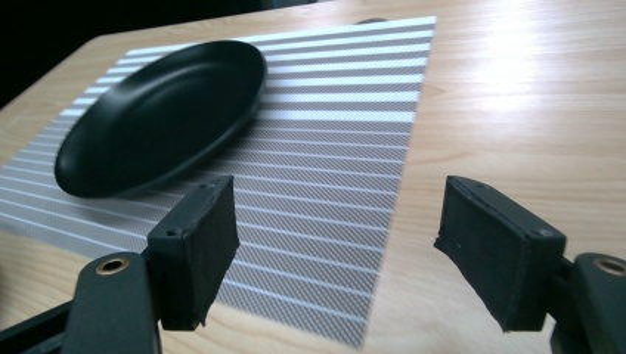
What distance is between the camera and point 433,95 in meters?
0.24

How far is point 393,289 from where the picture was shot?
162 millimetres

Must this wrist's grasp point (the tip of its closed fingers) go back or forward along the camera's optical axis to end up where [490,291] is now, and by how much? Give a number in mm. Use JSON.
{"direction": "back", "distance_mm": 35}

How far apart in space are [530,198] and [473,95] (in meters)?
0.09

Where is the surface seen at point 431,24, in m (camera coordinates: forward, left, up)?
(0.300, -0.112, 0.143)

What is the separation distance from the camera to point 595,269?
61 millimetres

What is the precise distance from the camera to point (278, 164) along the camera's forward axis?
242 mm

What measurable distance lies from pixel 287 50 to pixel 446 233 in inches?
12.00

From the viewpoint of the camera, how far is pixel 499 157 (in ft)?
0.63

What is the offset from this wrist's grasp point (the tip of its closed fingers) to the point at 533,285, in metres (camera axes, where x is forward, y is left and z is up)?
(-0.045, -0.038, -0.017)

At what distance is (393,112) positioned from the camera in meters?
0.24

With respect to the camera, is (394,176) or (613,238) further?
(394,176)

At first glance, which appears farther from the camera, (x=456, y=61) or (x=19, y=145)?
(x=19, y=145)

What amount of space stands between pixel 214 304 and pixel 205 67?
0.872ft

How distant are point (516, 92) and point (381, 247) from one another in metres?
0.15

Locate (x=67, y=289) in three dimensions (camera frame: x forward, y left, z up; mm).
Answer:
(227, 175, -81)

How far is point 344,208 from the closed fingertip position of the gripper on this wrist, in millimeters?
90

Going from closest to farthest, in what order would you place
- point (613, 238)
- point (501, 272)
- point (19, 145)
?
1. point (501, 272)
2. point (613, 238)
3. point (19, 145)

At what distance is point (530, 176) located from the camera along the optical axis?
0.584 ft

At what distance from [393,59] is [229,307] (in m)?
0.24

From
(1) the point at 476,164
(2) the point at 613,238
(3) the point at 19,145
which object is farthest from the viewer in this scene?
(3) the point at 19,145

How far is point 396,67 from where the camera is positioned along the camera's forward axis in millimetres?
275

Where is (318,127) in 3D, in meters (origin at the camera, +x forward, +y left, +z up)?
(0.255, -0.005, 0.039)

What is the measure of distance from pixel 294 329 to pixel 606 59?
26.2 centimetres

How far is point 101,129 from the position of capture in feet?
1.08

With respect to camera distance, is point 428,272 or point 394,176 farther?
point 394,176

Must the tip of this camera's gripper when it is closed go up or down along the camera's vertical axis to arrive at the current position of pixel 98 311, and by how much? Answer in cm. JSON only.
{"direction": "down", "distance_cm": 1.6}
